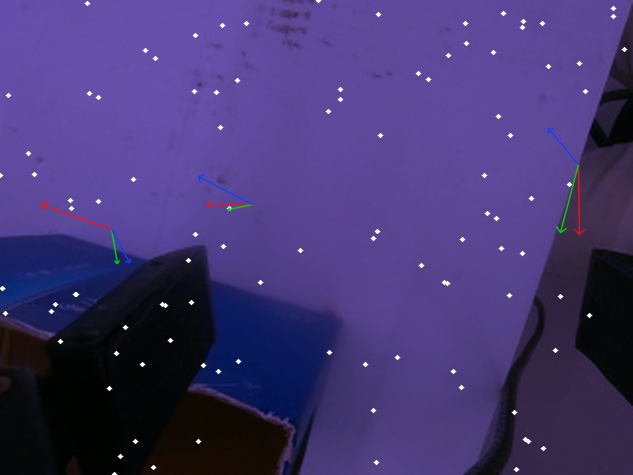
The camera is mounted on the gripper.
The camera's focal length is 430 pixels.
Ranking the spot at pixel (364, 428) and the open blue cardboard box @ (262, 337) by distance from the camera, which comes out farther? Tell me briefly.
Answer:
Looks like the spot at pixel (364, 428).
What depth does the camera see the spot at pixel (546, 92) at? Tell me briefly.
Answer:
Roughly 29.9 cm.
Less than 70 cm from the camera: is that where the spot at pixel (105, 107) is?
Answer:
yes
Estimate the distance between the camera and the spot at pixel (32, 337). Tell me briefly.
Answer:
Close to 21.2 cm.
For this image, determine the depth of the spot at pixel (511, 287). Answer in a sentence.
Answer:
The camera is 31.3 cm from the spot at pixel (511, 287).
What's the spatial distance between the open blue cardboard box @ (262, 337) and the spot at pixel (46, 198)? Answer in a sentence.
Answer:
I'd say 23.8 cm.
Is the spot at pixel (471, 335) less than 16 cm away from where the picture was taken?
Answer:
no
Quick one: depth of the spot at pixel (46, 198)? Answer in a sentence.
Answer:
The depth is 37.4 cm.
